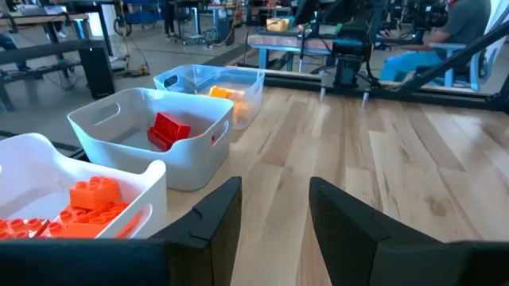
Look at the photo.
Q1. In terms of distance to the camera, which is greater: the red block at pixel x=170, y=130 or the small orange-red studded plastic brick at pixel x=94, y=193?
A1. the red block

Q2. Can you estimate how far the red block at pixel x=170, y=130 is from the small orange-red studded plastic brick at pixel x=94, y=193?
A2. approximately 0.153 m

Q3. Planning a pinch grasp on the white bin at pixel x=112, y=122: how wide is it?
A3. approximately 0.199 m

